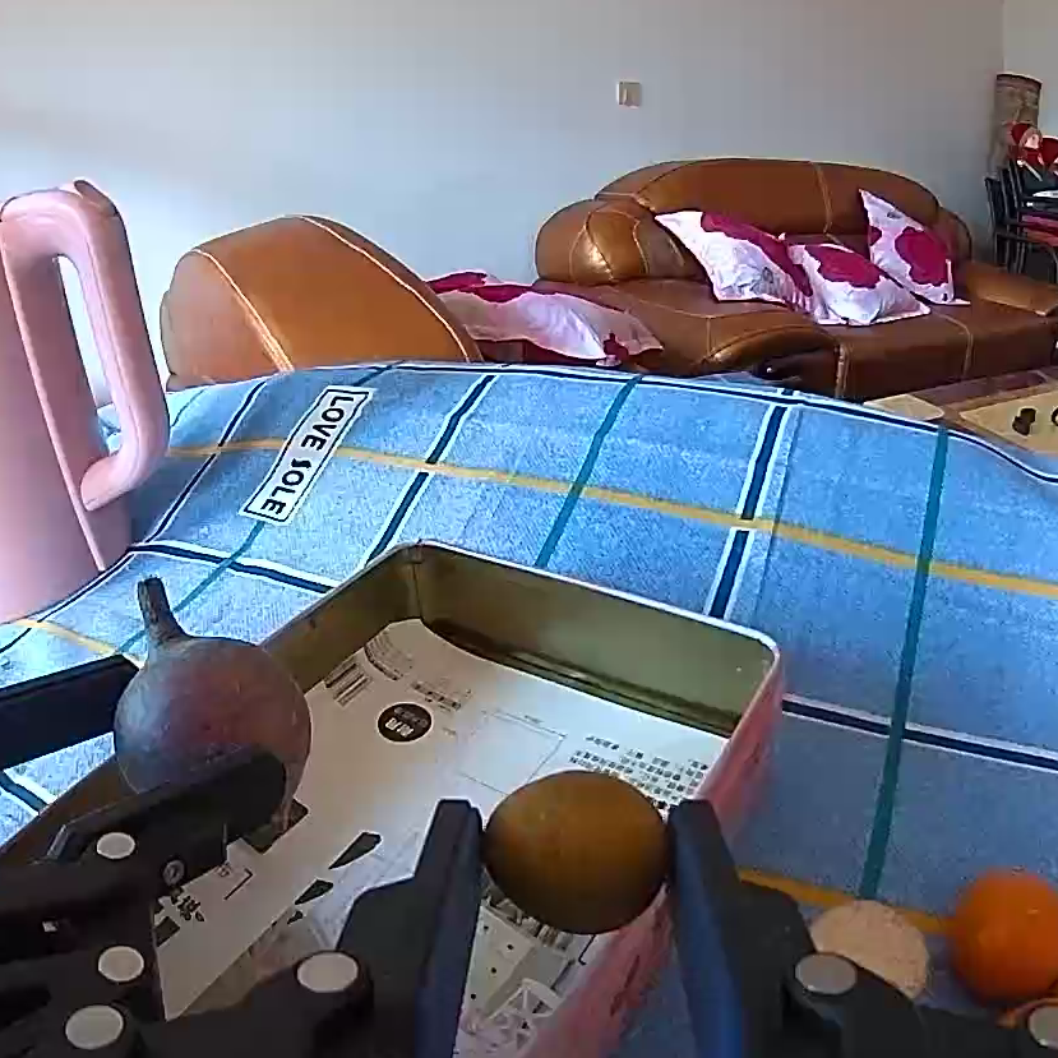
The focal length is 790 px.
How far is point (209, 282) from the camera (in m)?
1.141
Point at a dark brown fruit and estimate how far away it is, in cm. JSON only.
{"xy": [199, 696], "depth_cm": 15.5}
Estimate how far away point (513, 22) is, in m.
1.936
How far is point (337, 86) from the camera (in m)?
1.809
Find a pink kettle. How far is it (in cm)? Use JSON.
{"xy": [8, 483], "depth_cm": 32.1}
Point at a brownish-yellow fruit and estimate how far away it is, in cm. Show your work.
Position in the image: (574, 845)
Endpoints: (576, 771), (576, 932)
Span in the image = 932 - 771 = 161 px
Real span ~ 2.5 cm
Depth = focal length * real span / span in the image = 790 * 2.5 / 161 = 12.3 cm
